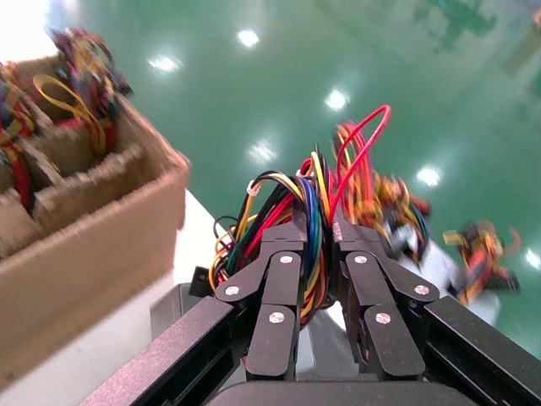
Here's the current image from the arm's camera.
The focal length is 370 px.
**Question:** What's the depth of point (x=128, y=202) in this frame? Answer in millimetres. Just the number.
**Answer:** 414

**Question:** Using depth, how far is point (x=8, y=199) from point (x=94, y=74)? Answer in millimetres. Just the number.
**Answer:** 176

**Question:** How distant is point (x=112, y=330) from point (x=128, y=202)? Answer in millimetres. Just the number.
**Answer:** 282

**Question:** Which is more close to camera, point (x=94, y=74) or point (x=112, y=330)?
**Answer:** point (x=94, y=74)

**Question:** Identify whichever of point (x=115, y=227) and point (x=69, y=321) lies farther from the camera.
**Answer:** point (x=69, y=321)

